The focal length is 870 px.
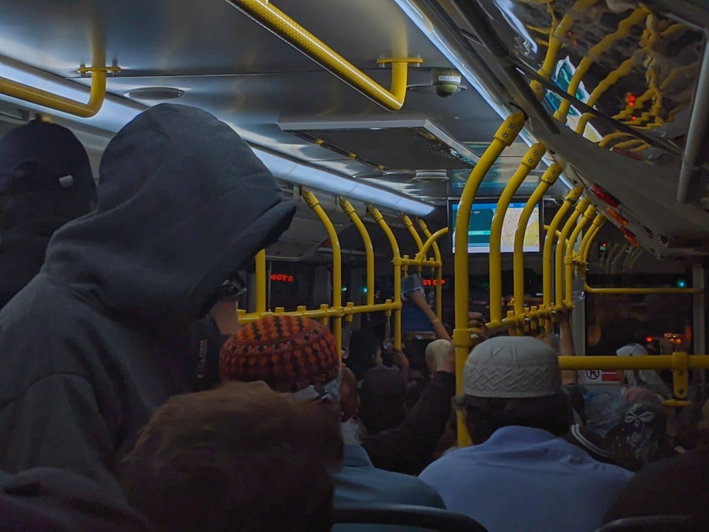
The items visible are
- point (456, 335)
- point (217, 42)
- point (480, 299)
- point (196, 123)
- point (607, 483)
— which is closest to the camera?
point (196, 123)

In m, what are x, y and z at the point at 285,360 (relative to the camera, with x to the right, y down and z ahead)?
(-0.12, 0.16, 1.48)

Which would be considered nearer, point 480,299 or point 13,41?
point 13,41

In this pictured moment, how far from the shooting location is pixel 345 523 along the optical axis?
45.8 inches

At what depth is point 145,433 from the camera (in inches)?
35.3

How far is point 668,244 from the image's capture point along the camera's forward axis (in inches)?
121

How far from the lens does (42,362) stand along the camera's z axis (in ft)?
3.90

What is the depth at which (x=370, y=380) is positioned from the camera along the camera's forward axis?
3469mm

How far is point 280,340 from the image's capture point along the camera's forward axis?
1502 mm

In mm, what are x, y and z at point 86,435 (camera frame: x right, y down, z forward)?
(-363, 230, 1179)

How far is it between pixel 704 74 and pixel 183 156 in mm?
781

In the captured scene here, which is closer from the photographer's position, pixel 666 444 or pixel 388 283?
pixel 666 444

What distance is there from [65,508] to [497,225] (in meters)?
2.49

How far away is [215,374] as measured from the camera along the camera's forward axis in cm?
160

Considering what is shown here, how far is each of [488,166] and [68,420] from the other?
5.39 feet

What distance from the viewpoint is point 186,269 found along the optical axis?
1334 millimetres

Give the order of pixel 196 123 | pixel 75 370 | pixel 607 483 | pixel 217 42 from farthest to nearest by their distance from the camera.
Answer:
pixel 217 42 → pixel 607 483 → pixel 196 123 → pixel 75 370

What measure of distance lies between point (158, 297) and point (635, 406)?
217 centimetres

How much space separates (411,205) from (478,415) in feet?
23.5

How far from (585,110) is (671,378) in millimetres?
6799

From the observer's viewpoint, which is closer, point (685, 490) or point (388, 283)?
point (685, 490)

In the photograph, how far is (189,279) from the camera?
4.32 feet

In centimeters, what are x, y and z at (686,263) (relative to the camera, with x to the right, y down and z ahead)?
(284, -2, 745)
